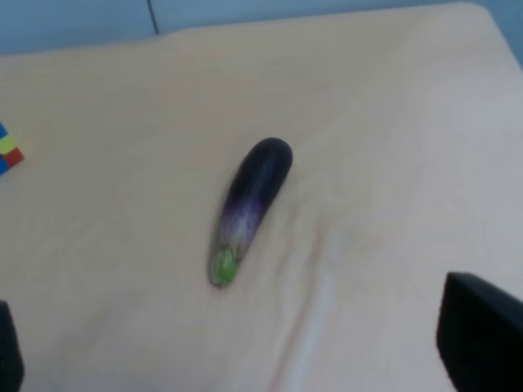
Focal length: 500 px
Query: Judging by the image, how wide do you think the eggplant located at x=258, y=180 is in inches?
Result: Somewhere near 1.4 inches.
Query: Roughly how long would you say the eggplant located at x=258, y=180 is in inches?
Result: About 5.6 inches.
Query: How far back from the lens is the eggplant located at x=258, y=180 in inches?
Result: 17.3 inches.
